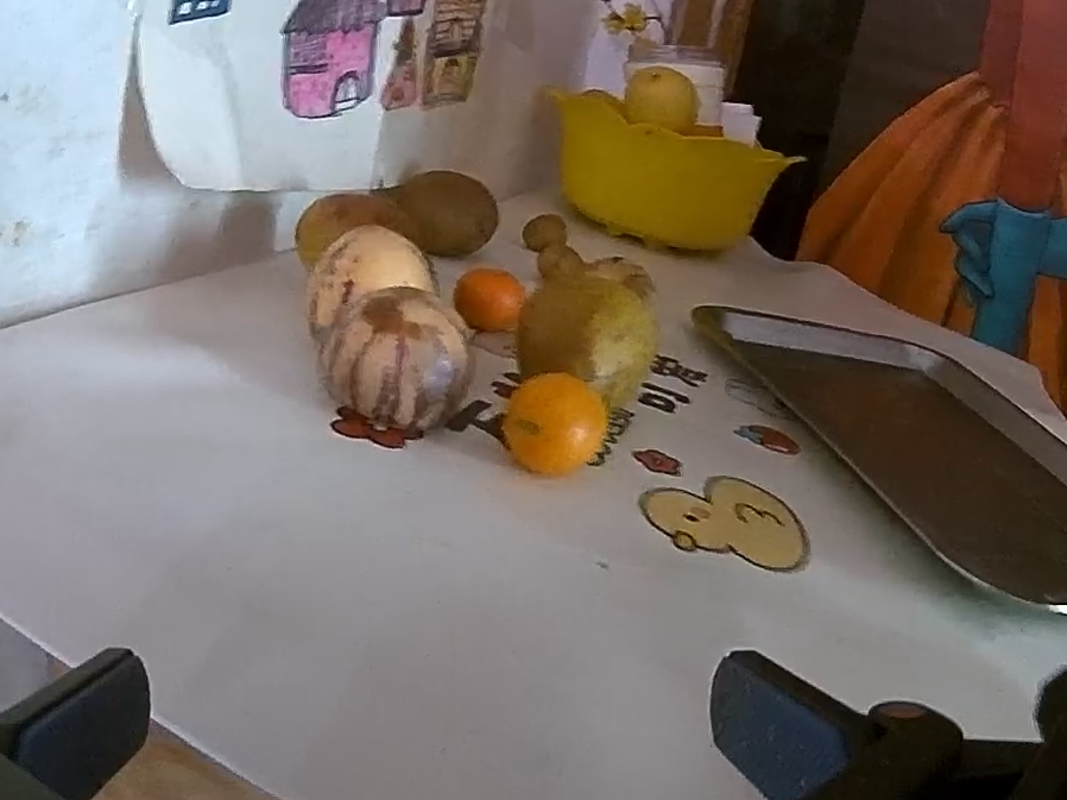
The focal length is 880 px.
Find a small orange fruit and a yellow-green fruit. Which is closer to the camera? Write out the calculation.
Small orange fruit: at (556, 416), depth ~ 27.9 cm
Yellow-green fruit: at (583, 325), depth ~ 31.1 cm
Compare the depths: 27.9 < 31.1
Answer: small orange fruit
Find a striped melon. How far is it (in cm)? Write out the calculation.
Position in the image: (398, 363)
Edges: (336, 319), (463, 396)
Apparent size = sqrt((463 - 336)**2 + (396 - 319)**2) = 149 px
Physical size ~ 4.9 cm
Distance from the camera = focal length * physical size / apparent size = 880 * 4.9 / 149 = 28.9 cm
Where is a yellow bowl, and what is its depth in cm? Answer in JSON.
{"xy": [636, 180], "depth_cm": 63.3}
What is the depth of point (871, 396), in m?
0.454
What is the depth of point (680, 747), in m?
0.186
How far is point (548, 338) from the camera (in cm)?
31.6
